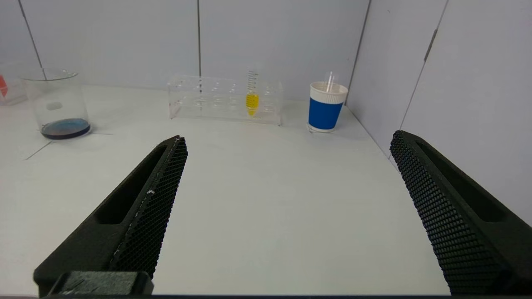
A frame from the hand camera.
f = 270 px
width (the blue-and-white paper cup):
62 millimetres.
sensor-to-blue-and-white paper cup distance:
528 millimetres.
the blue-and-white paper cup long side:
88 millimetres.
